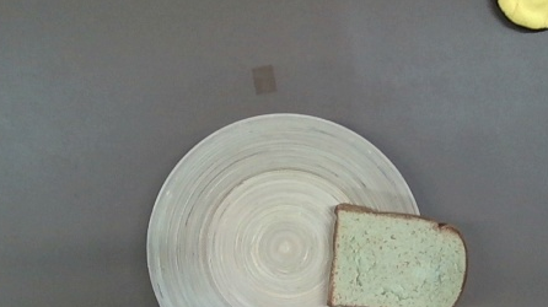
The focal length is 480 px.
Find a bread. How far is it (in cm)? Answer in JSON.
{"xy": [399, 263], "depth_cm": 50.1}
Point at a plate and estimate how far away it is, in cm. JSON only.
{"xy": [243, 219], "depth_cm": 53.9}
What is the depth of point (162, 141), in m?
0.537
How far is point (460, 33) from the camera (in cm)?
52.3
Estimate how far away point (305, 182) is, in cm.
52.9
